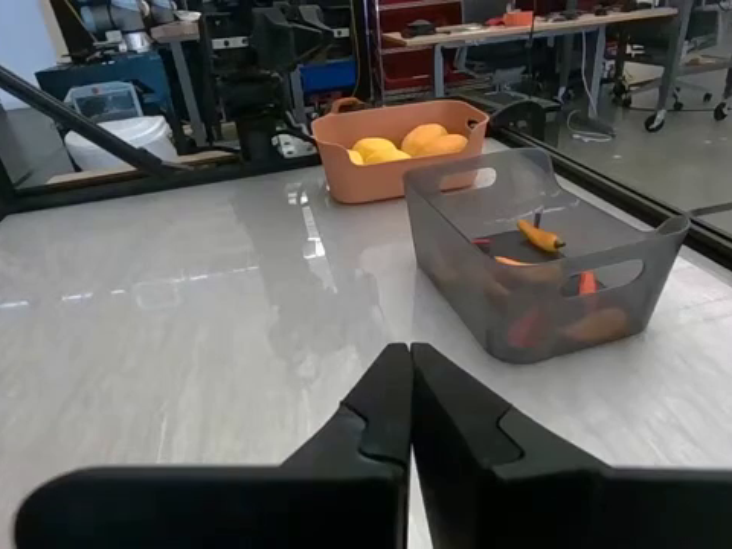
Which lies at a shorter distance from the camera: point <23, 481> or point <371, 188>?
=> point <23, 481>
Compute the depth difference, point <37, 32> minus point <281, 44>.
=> 266.5 cm
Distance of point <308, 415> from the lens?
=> 31.0 cm
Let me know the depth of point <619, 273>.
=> 31.5 cm
